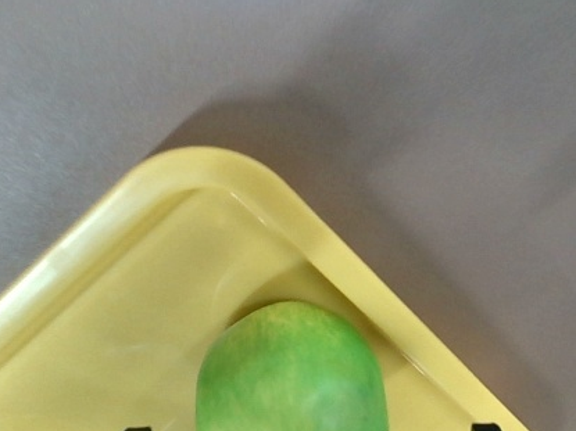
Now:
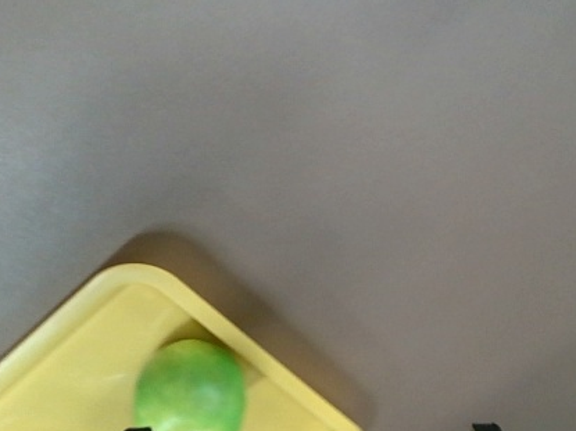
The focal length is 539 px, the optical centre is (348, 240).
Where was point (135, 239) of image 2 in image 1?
[202, 110]
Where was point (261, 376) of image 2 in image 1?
[397, 366]
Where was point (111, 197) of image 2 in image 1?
[161, 22]
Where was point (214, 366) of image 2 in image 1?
[342, 349]
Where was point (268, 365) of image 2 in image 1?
[429, 349]
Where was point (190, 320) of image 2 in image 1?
[295, 265]
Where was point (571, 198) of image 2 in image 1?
out of view
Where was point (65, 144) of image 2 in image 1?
out of view
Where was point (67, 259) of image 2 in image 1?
[80, 147]
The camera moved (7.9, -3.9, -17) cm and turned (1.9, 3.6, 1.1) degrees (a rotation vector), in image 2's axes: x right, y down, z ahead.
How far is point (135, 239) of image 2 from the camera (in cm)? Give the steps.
In image 1: (202, 110)
Lens distortion: small
Corrected for the turn = (202, 110) rotated by (-1.9, -3.6, -1.1) degrees = (164, 130)
Disparity in y = 130 - 239 = -109 px
Pixels from centre = 130 - 240 = -110 px
Depth = (focal length × move down - pixels from centre × move ahead) / disparity = (539 × (-3.9) - (-110) × (-17)) / (-109) = (-2102.1 - 1870) / (-109) = -3972.1 / (-109) = 36.4 cm
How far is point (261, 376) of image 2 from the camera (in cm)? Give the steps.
In image 1: (397, 366)
Lens distortion: small
Corrected for the turn = (397, 366) rotated by (-1.9, -3.6, -1.1) degrees = (366, 384)
Disparity in x = 366 - 261 = 105 px
Pixels from centre = 366 - 348 = 18 px
Depth = (focal length × move right - pixels from centre × move ahead) / disparity = (539 × 7.9 - 18 × (-17)) / 105 = (4258.1 - (-306)) / 105 = 4564.1 / 105 = 43.5 cm
